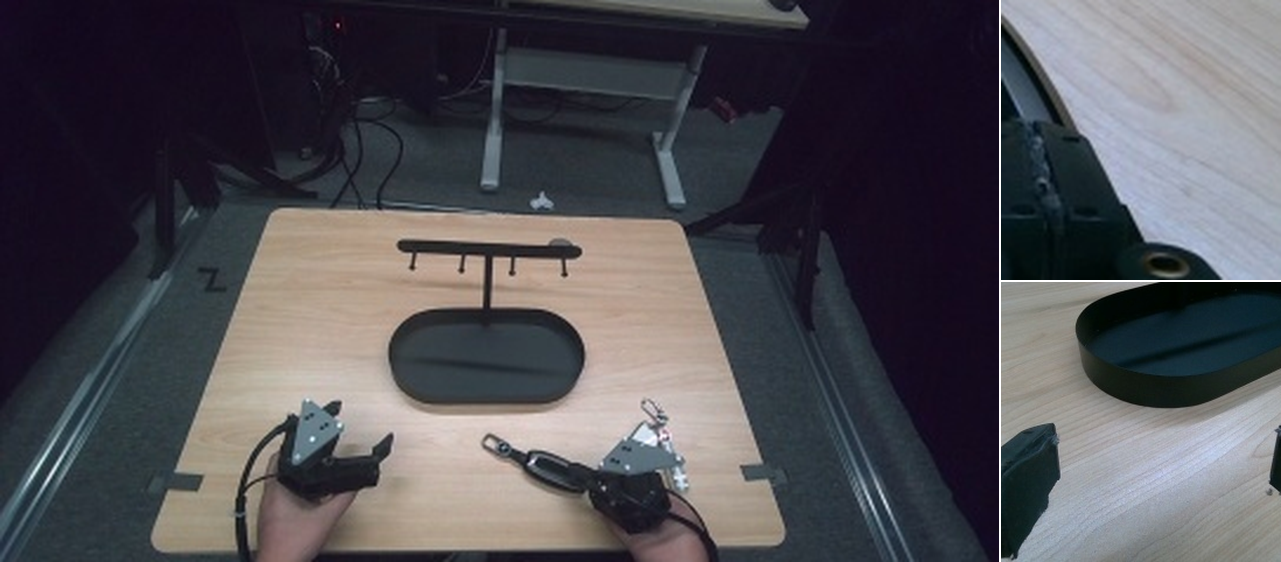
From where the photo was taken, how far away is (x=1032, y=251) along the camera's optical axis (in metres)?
0.08

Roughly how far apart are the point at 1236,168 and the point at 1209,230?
17 mm

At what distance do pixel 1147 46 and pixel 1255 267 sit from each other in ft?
0.20

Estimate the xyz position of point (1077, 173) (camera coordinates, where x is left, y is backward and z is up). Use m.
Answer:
(0.010, -0.088, -0.005)

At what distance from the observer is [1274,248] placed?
0.13 meters

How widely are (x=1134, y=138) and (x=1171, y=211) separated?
1.9 centimetres

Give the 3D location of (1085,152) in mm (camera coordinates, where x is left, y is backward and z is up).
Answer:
(9, -95, -2)

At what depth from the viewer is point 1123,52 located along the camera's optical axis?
0.15m

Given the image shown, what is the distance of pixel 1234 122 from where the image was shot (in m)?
0.15

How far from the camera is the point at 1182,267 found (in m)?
0.08

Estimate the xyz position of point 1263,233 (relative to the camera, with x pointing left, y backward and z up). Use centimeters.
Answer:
(-2.4, -13.4, -2.0)

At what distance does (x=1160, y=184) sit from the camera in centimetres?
13.5

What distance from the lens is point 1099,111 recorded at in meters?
0.14

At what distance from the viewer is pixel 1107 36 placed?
0.15m

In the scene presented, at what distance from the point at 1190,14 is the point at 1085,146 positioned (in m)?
0.08

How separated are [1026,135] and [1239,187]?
0.189 feet

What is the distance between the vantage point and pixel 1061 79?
14.4 cm
